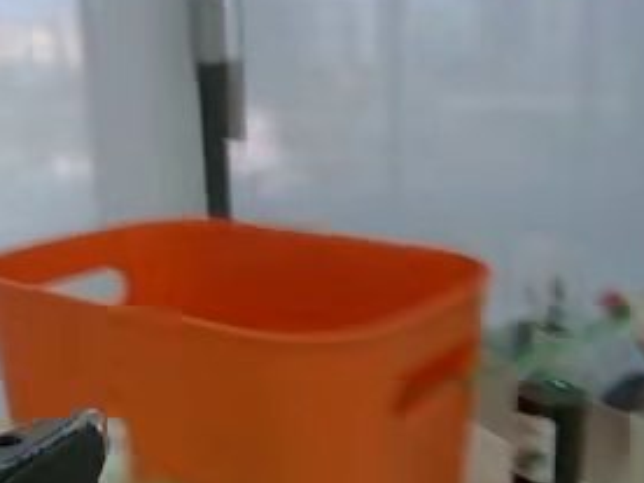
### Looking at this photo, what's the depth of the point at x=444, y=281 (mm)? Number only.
482

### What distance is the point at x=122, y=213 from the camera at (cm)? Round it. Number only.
77

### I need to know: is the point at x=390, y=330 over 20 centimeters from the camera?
Yes

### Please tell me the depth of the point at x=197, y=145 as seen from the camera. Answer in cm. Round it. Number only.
80

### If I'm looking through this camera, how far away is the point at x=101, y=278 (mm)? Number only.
551

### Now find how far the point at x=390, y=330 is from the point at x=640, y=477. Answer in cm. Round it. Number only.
22

